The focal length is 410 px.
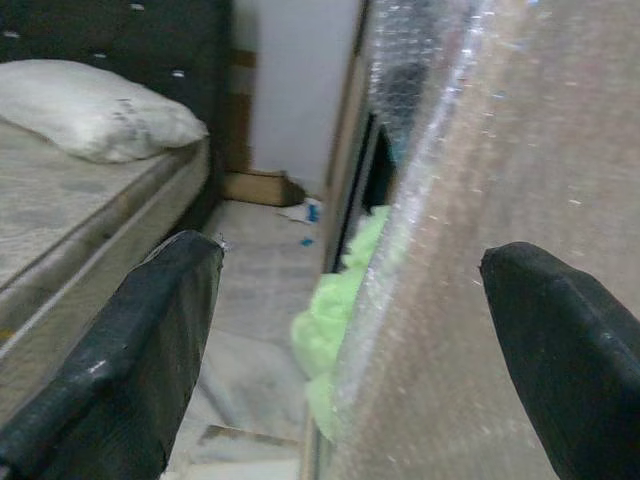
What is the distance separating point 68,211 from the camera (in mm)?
763

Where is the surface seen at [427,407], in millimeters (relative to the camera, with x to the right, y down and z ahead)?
(59, 94, 226)

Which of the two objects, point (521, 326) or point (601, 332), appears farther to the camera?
point (521, 326)

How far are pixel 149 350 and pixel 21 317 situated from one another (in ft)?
2.200

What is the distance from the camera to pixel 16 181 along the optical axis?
82.8 centimetres

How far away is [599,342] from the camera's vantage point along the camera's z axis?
62mm

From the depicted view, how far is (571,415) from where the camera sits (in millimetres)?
69

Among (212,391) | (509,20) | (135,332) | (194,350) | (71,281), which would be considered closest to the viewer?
(135,332)

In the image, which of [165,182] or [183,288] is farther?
[165,182]

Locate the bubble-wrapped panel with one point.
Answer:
(501, 199)

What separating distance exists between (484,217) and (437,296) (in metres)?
0.042

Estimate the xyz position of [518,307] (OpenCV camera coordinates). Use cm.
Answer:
(4.1, 1.5, 8.5)

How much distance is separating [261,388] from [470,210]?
91.4 cm

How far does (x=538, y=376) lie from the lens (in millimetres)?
79

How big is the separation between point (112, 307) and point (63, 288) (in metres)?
0.723

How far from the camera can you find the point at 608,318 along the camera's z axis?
2.56 inches

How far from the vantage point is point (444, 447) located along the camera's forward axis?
23.8 cm

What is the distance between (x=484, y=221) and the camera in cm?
17.9
